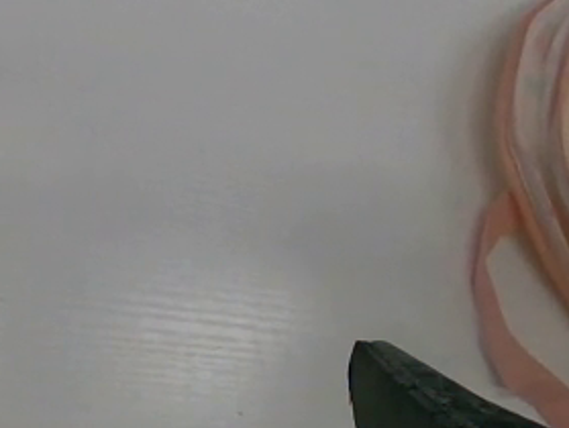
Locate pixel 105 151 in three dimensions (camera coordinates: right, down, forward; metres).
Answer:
(-0.073, -0.025, 0.319)

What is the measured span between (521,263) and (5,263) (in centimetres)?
23.9

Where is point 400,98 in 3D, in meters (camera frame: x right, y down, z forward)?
(0.053, -0.053, 0.391)

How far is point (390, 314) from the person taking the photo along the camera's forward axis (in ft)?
1.19

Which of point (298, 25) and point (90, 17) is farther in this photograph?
point (298, 25)

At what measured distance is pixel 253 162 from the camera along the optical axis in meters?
0.35

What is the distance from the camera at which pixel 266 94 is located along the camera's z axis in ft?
1.18

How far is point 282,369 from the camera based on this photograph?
334 mm

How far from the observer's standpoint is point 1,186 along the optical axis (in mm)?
297

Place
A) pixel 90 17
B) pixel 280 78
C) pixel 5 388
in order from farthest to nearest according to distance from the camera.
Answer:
1. pixel 280 78
2. pixel 90 17
3. pixel 5 388

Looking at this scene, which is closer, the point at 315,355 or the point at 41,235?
the point at 41,235

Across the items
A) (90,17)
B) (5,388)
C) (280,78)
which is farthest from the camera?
(280,78)

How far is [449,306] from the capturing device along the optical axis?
37.8 cm

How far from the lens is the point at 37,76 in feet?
1.03

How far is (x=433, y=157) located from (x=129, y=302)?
0.17 meters

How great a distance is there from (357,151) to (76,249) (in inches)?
5.48

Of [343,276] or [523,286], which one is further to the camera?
[523,286]

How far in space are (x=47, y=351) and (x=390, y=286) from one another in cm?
15.6

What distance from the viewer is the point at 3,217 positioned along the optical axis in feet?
0.97

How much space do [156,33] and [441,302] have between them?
0.576 feet

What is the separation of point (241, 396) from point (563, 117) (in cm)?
19.0

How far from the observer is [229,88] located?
1.151 ft

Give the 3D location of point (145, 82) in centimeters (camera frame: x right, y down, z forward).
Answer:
(-5.8, -5.5, 33.4)
